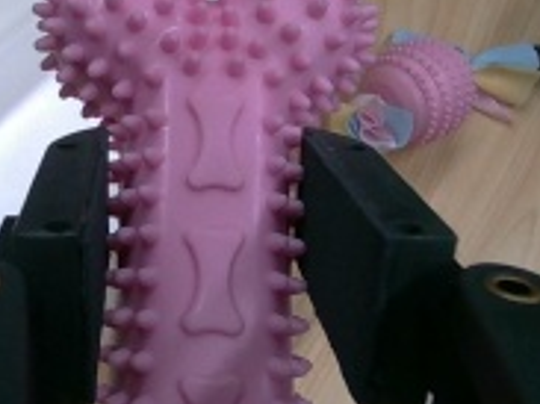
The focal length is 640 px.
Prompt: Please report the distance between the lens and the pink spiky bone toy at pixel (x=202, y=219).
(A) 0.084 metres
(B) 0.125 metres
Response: A

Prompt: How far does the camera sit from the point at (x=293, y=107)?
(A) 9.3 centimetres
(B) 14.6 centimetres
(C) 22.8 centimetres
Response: A

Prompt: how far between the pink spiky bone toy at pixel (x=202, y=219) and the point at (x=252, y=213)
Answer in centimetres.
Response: 0.7 centimetres

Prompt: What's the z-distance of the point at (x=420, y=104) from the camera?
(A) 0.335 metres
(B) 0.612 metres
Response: A

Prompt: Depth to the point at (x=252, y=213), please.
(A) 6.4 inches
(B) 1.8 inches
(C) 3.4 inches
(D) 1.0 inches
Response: C

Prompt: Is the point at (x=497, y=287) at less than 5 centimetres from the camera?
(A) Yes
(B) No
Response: B

